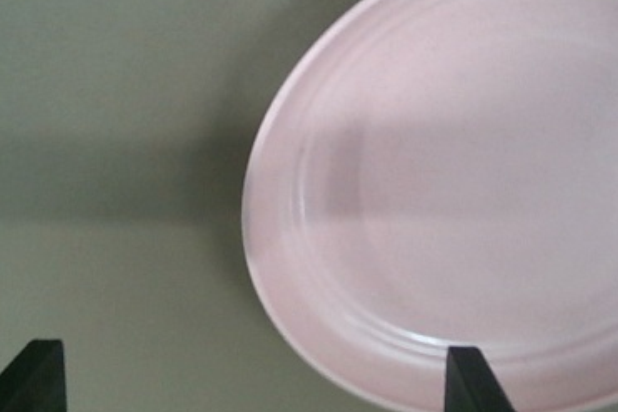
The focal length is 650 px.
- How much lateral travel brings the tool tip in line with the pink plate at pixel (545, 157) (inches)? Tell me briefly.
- 3.9 inches right to line up with the pink plate.
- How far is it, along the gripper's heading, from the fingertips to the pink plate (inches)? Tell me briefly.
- Close to 2.9 inches.
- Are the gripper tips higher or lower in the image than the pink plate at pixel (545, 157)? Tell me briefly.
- The gripper tips are lower in the image.
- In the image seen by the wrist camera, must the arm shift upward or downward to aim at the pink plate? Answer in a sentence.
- The gripper should go up.
